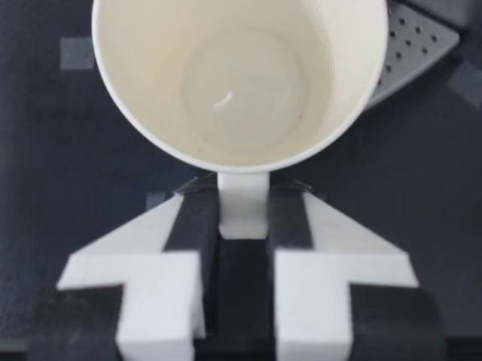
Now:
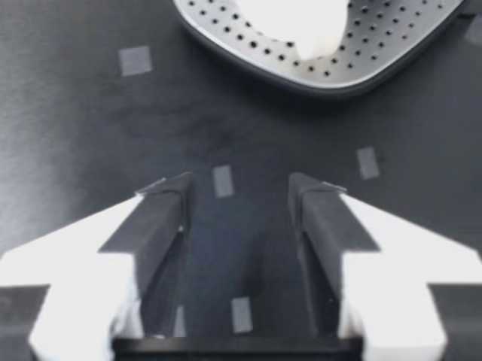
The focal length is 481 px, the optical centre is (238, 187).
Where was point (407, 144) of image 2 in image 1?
[364, 194]
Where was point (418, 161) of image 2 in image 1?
[373, 215]
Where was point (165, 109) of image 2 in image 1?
[103, 116]
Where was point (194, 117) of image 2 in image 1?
[135, 130]
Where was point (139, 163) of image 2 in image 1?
[66, 175]
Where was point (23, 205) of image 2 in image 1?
out of view
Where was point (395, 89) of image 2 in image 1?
[362, 130]
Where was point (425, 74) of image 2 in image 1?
[398, 119]
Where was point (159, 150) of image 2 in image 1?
[90, 163]
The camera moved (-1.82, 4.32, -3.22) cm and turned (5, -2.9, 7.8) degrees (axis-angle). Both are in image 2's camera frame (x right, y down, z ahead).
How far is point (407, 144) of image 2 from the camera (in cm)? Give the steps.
Match in image 1: (364, 194)
Lens distortion: small
With the camera's turn undone = (364, 194) rotated by (-5, 2.9, -7.8) degrees = (393, 217)
Disparity in y = 217 - 144 = 73 px
Pixels from centre = 217 - 187 = 30 px
Depth = (focal length · move down - pixels from centre · move ahead) / disparity = (481 · 4.32 - 30 · (-3.22)) / 73 = (2077.92 - (-96.6)) / 73 = 2174.52 / 73 = 29.8 cm
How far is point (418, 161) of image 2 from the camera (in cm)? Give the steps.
Match in image 1: (373, 215)
Lens distortion: small
With the camera's turn undone = (373, 215) rotated by (-5, 2.9, -7.8) degrees = (406, 237)
Disparity in y = 237 - 161 = 76 px
Pixels from centre = 237 - 187 = 50 px
Depth = (focal length · move down - pixels from centre · move ahead) / disparity = (481 · 4.32 - 50 · (-3.22)) / 76 = (2077.92 - (-161)) / 76 = 2238.92 / 76 = 29.5 cm
